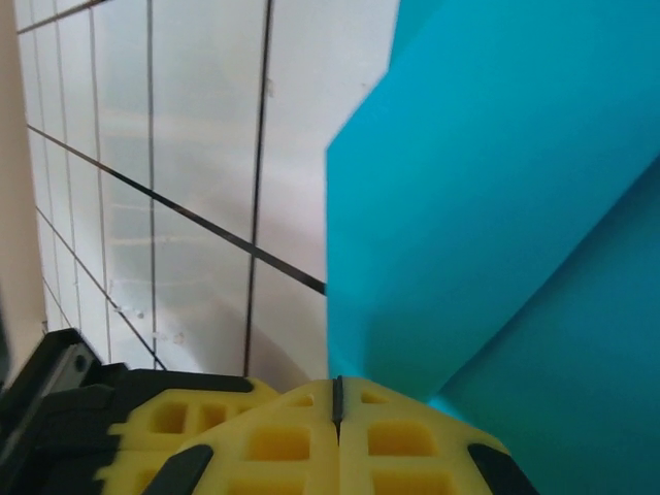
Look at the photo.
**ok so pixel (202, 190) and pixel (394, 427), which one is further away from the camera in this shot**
pixel (202, 190)

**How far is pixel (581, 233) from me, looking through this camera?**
69 mm

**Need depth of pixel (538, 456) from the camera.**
80 mm

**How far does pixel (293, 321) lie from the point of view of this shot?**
137 mm

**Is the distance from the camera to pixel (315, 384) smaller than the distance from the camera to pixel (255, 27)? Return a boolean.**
true

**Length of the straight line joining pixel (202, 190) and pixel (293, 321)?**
74 mm

